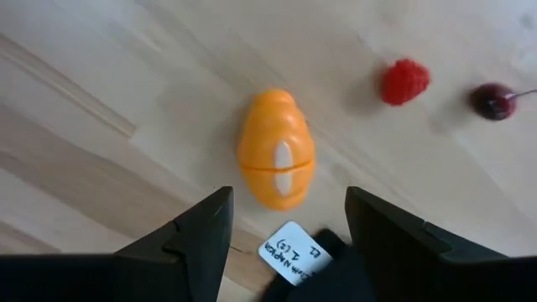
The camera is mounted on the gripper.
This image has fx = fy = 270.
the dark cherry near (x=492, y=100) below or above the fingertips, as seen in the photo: above
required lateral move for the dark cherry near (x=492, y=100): right
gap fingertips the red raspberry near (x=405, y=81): 10 centimetres
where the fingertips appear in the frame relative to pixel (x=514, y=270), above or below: above
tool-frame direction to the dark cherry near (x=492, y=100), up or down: up
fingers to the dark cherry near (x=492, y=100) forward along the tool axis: 7 centimetres
